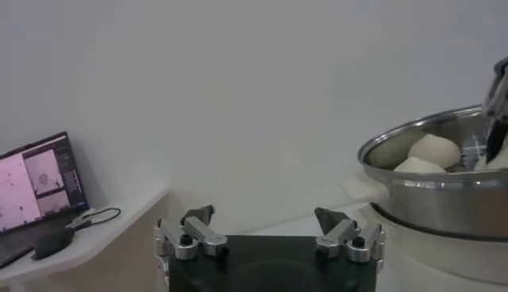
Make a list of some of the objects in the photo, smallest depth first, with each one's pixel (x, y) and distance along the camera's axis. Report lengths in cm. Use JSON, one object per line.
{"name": "stainless steel steamer pot", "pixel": [463, 202], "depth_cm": 25.5}
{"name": "white steamed bun", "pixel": [412, 164], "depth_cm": 36.4}
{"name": "white steamed bun", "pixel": [444, 152], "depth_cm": 41.7}
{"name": "black computer mouse", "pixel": [50, 244], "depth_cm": 51.5}
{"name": "laptop", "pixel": [41, 192], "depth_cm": 78.9}

